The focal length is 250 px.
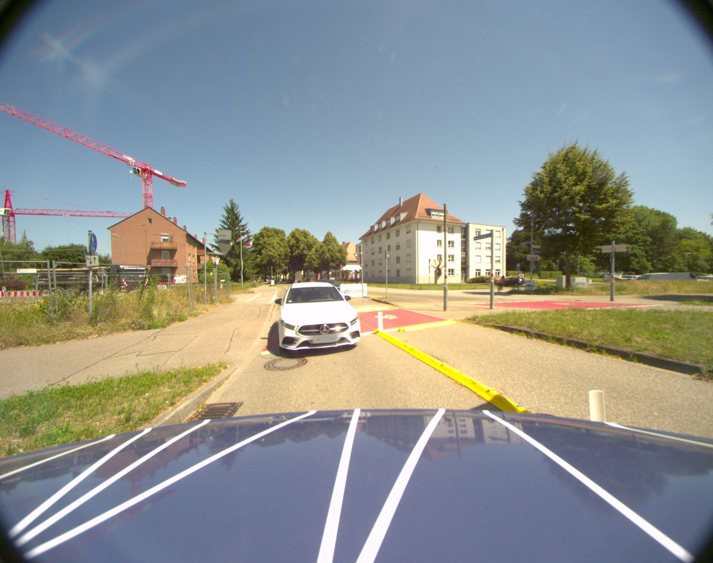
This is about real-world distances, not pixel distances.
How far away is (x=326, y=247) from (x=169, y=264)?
26.0 metres

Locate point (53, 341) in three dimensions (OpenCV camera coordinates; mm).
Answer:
(-7240, 1348, 5951)

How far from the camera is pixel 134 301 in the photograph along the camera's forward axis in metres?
8.47

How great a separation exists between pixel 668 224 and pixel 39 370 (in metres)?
127

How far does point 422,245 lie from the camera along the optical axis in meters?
45.2

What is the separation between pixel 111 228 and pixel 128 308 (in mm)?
42884

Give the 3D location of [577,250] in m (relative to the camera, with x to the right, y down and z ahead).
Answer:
(18.37, -2.85, 20.93)

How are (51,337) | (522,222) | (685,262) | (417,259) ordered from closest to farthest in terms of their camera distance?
(51,337), (522,222), (417,259), (685,262)

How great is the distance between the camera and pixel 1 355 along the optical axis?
5.30 m

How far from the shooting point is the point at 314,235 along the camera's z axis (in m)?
79.3

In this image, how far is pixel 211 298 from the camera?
1259 cm

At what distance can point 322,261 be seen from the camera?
52.8 m

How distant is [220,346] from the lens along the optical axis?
6.40 metres

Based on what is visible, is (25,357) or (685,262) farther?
(685,262)

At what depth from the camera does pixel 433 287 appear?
106 ft

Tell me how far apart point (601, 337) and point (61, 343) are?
12564 mm

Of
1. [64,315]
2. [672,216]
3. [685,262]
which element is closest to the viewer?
[64,315]

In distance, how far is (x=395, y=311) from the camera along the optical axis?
12095 millimetres

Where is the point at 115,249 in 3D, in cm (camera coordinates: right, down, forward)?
(-3643, -526, 3757)

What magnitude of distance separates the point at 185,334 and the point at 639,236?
317 feet

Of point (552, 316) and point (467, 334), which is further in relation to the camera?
point (552, 316)

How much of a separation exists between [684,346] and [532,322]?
292cm

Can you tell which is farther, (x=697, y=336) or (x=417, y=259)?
(x=417, y=259)
